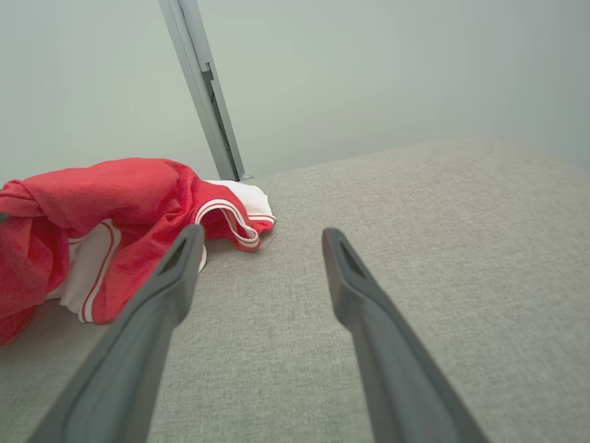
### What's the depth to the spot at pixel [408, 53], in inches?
23.6

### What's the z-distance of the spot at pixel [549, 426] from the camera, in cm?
14.1

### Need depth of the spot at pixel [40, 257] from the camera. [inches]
7.8

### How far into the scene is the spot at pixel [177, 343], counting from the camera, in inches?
7.9

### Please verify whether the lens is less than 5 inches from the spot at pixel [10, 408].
Nope

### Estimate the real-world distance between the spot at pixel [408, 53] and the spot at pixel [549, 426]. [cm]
63.2

